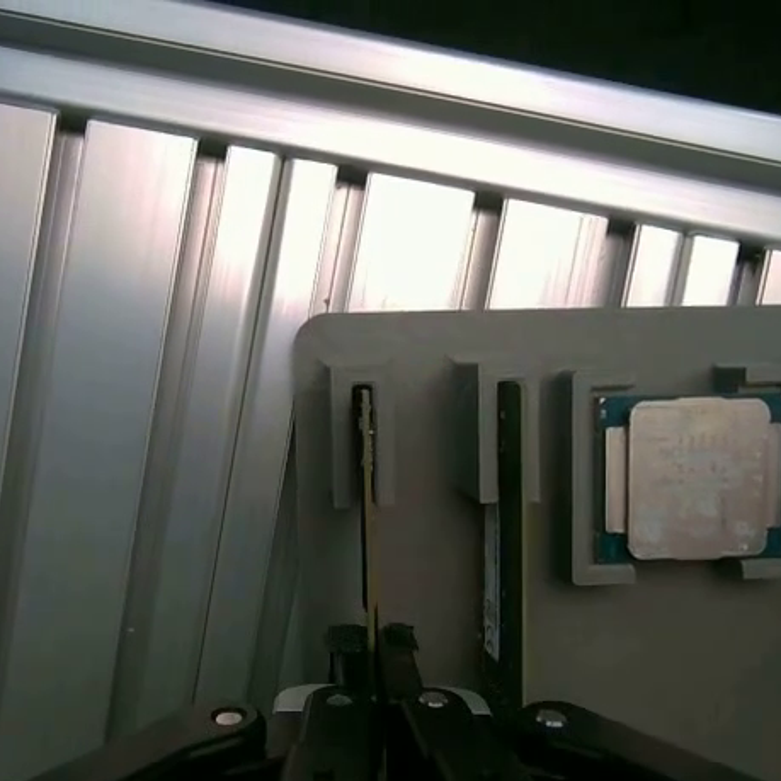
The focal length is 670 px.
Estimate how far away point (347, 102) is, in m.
0.190
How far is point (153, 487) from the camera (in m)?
0.193
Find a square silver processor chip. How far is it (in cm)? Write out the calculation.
Pixel: (703, 460)
Edges: (701, 399), (701, 558)
Size in pixels = 558 - 399 = 159 px
True size ≈ 4.3 cm
Distance = focal length * true size / size in pixels = 670 * 4.3 / 159 = 18.1 cm
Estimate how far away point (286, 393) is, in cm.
19.2
